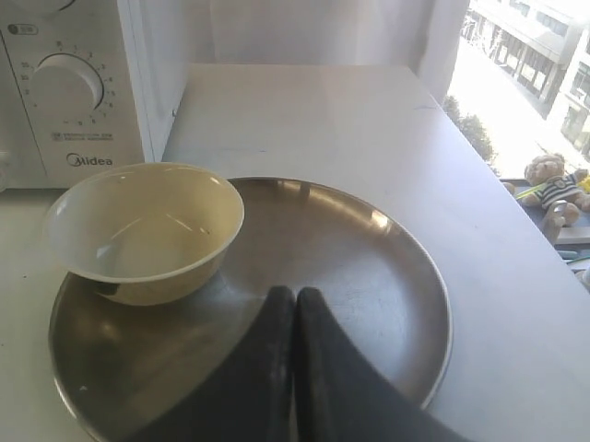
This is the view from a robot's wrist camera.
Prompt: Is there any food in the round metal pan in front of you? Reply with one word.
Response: No

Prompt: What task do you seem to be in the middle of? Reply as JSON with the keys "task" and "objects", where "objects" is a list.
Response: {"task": "moving a bowl into or out of a round metal pan", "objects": ["cream-coloured bowl", "round metal pan"]}

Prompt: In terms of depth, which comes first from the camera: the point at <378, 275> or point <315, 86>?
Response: The point at <378, 275>

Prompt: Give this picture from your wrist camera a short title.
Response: Tilted bowl on a metal pan

